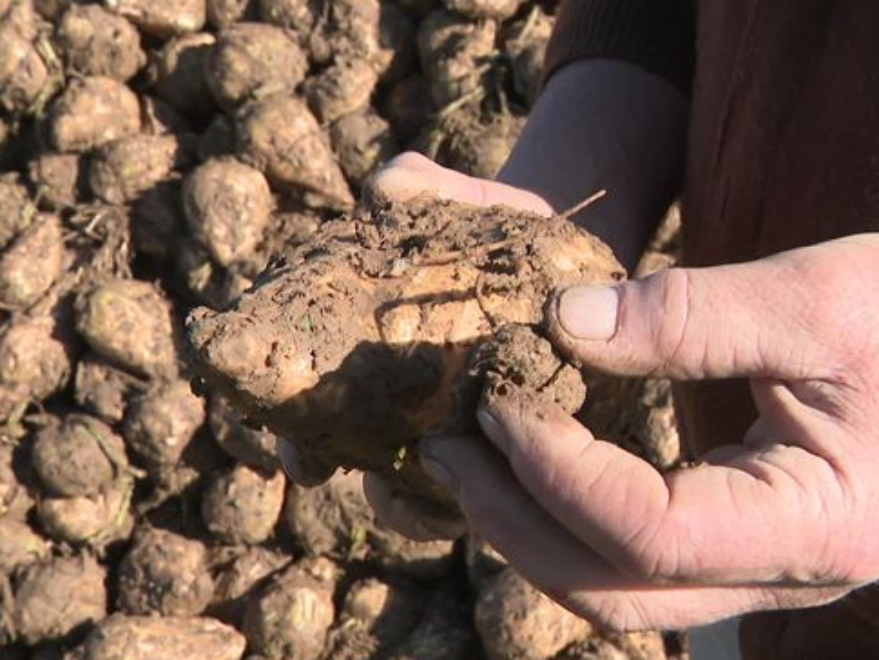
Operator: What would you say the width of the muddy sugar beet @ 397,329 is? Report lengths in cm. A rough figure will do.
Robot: 7 cm.
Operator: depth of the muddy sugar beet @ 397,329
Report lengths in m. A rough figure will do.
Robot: 0.40 m.
